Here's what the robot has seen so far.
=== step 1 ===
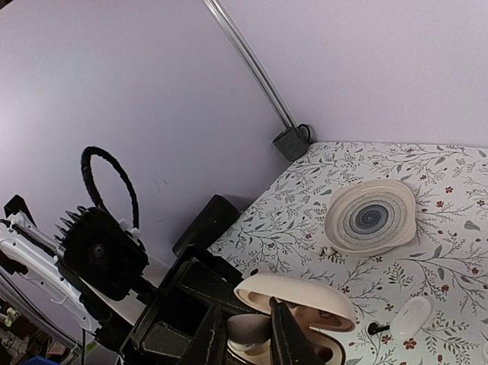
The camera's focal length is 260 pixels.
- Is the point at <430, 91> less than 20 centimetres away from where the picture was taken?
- no
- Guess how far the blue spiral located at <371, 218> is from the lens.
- approximately 44.7 centimetres
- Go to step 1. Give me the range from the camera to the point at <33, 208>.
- approximately 52.3 centimetres
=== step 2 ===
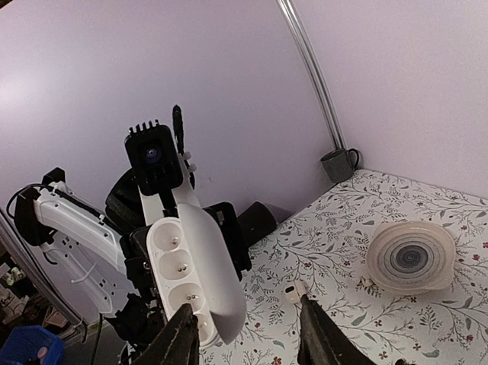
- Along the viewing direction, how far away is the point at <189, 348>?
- approximately 7.9 centimetres
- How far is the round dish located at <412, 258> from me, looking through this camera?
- approximately 41.8 centimetres
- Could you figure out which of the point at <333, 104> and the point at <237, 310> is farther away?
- the point at <333, 104>
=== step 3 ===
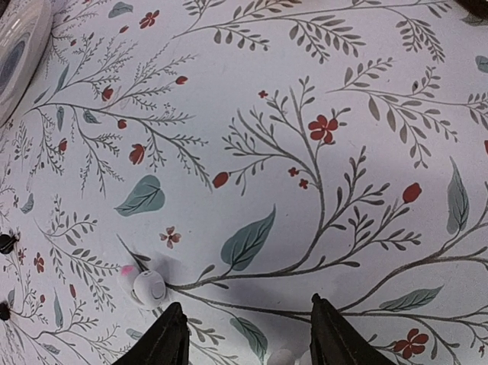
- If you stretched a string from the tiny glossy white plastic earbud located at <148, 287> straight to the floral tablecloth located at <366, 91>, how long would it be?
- approximately 13.3 centimetres
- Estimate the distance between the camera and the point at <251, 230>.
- approximately 11.1 centimetres
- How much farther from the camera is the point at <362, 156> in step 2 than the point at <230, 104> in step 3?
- 66.4 centimetres
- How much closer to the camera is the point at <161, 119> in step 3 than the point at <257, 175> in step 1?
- 72.5 centimetres
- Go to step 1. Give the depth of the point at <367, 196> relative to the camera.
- approximately 49.6 centimetres
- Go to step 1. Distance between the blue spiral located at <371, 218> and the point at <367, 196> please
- approximately 6.4 centimetres
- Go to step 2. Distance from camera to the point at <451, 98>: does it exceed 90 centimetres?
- no
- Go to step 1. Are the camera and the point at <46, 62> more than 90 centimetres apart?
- no
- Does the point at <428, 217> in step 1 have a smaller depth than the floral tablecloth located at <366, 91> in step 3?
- no
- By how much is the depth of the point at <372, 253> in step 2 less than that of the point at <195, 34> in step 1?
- 21.5 centimetres
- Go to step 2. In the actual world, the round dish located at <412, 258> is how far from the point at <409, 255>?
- approximately 0.8 centimetres
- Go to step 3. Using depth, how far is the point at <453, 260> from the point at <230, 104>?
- approximately 12.7 centimetres
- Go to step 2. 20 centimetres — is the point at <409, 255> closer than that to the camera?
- no
